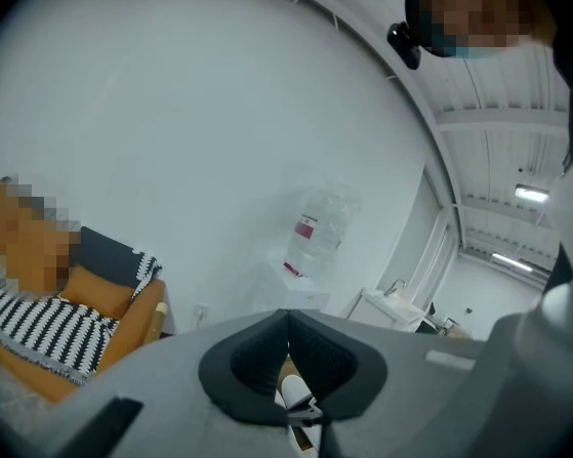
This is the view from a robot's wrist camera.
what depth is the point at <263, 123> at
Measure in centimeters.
approx. 73.6 centimeters

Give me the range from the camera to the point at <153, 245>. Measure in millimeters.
approx. 665 millimeters

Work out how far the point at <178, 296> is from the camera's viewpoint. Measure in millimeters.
approx. 768 millimeters

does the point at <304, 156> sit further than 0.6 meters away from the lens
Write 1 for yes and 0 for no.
1

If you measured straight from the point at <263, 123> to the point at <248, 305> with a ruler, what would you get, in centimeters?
approx. 110.5 centimeters

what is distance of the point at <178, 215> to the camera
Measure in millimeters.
approx. 690 millimeters

